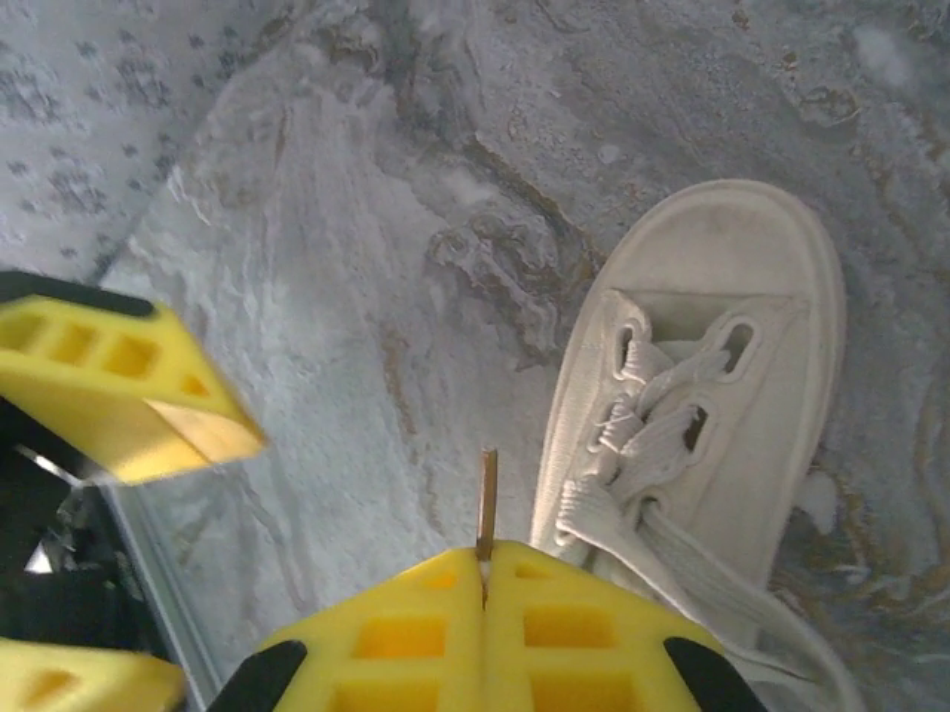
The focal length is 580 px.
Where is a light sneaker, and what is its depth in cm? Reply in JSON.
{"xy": [707, 344], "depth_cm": 18.6}
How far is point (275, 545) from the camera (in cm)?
34.3
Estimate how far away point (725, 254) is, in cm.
19.5
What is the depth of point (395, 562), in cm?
29.7
